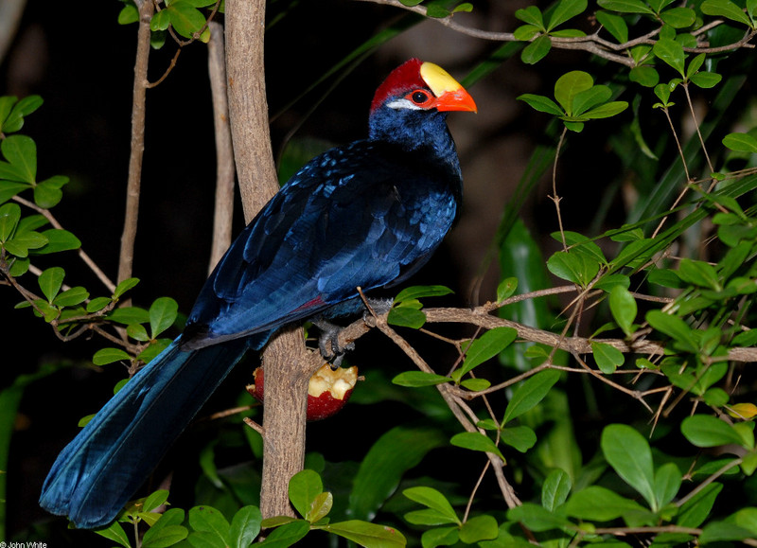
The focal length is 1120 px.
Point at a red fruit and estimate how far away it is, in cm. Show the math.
Position in the image: (319, 390)
Endpoints: (247, 391), (354, 387)
Size in the image = sqrt((354 - 247)**2 + (391 - 387)**2) = 107 px
Actual size ~ 7.8 cm
Distance from the camera = focal length * actual size / size in the image = 1120 * 7.8 / 107 = 81.6 cm
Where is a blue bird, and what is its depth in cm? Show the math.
Position in the image: (282, 282)
Endpoints: (55, 513), (467, 97)
Size in the image = sqrt((467 - 55)**2 + (513 - 97)**2) = 585 px
Actual size ~ 43.2 cm
Distance from the camera = focal length * actual size / size in the image = 1120 * 43.2 / 585 = 82.7 cm
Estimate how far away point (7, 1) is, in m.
1.004
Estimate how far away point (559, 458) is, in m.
1.017
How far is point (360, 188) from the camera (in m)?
0.871
